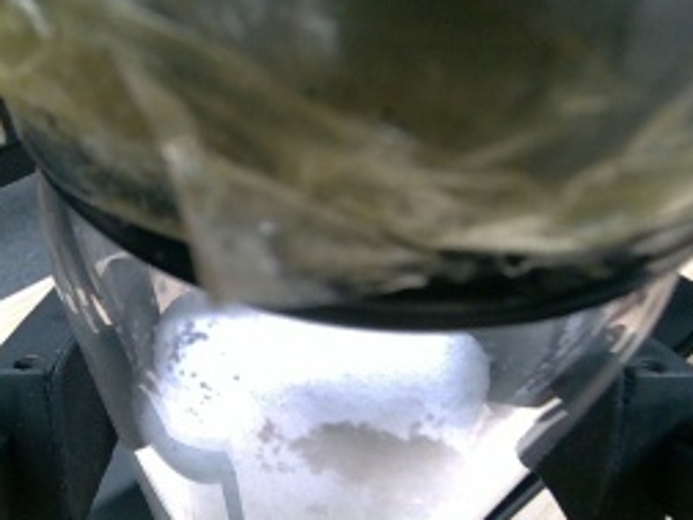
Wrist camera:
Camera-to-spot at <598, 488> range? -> 8.3 centimetres
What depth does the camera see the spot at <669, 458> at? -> 8.1 centimetres
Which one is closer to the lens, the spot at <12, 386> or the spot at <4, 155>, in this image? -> the spot at <12, 386>
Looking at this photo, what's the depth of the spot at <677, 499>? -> 8.0 centimetres
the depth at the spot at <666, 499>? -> 8.1 centimetres
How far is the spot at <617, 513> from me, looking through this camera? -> 8.3 centimetres
